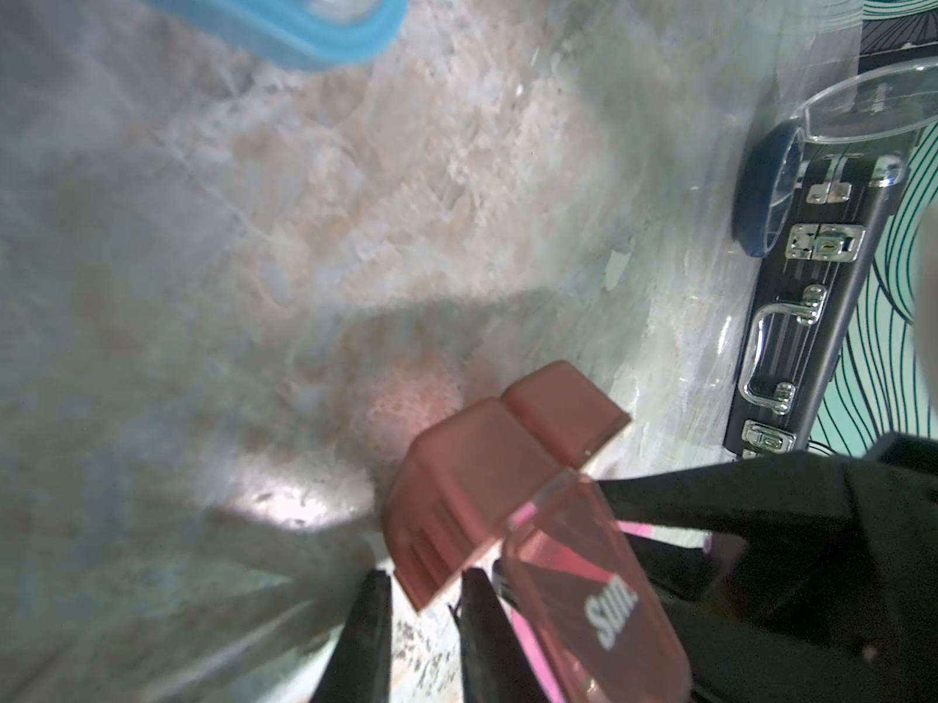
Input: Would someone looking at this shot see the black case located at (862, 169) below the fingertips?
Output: no
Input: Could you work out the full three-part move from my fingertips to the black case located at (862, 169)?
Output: right 30.8 cm / up 7.3 cm / forward 23.9 cm
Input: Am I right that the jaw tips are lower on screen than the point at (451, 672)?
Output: no
